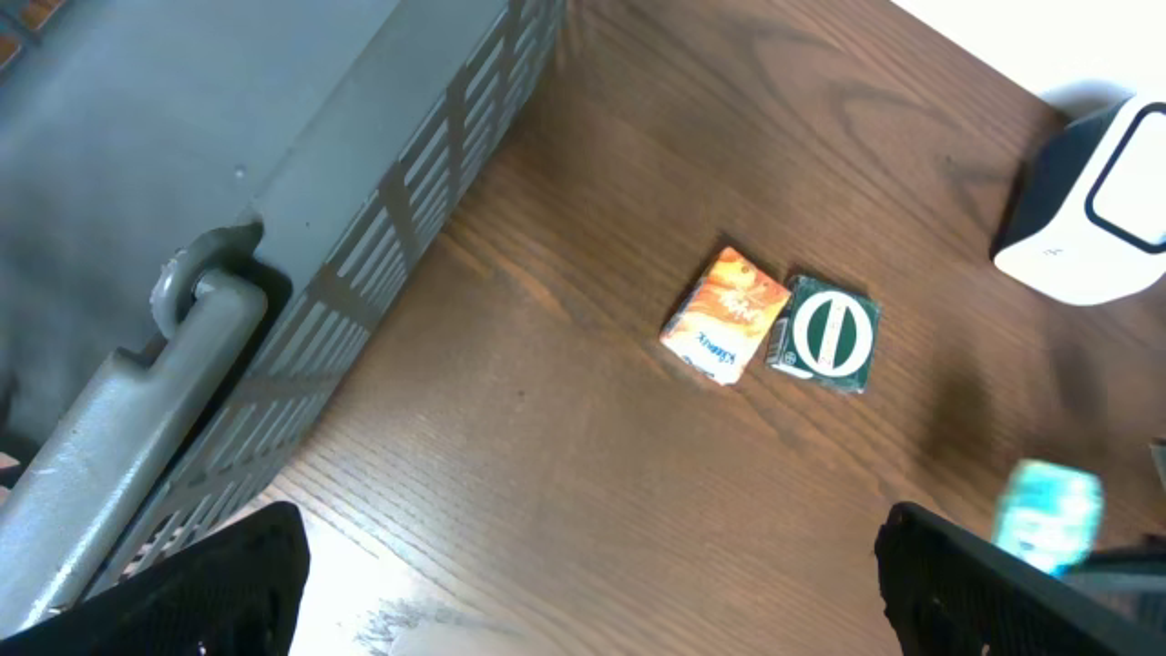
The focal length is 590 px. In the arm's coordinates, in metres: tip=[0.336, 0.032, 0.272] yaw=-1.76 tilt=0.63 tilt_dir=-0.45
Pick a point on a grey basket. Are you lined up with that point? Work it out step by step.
Grey basket: pixel (347, 172)
Going straight down, the gripper lands at: (499, 450)
Gap right in the picture: about -0.058 m
Gap up in the picture: about 0.091 m
Picture right, in the arm's axes = (cos(yaw), sin(yaw)) = (cos(-1.76), sin(-1.76)) = (-0.188, -0.982)
Picture up, in the arm's axes = (-sin(yaw), cos(yaw)) = (0.982, -0.188)
Move = gap right * picture right + gap up * picture up = -0.058 * (-0.188, -0.982) + 0.091 * (0.982, -0.188) = (0.100, 0.040) m
Goal = tip + move = (0.336, 0.032) + (0.100, 0.040) = (0.436, 0.072) m
Length of the move = sqrt(0.100^2 + 0.040^2) = 0.108 m
Lined up (within 0.02 m)? 0.108 >= 0.02, so no
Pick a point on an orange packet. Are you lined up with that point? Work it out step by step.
Orange packet: pixel (718, 327)
Going straight down, the gripper lands at: (499, 450)
Gap right in the picture: about 0.131 m
Gap up in the picture: about 0.078 m
Picture right, in the arm's axes = (cos(yaw), sin(yaw)) = (cos(-1.76), sin(-1.76)) = (-0.188, -0.982)
Picture up, in the arm's axes = (-sin(yaw), cos(yaw)) = (0.982, -0.188)
Move = gap right * picture right + gap up * picture up = 0.131 * (-0.188, -0.982) + 0.078 * (0.982, -0.188) = (0.052, -0.143) m
Goal = tip + move = (0.336, 0.032) + (0.052, -0.143) = (0.388, -0.111) m
Length of the move = sqrt(0.052^2 + (-0.143)^2) = 0.152 m
Lined up (within 0.02 m)? 0.152 >= 0.02, so no
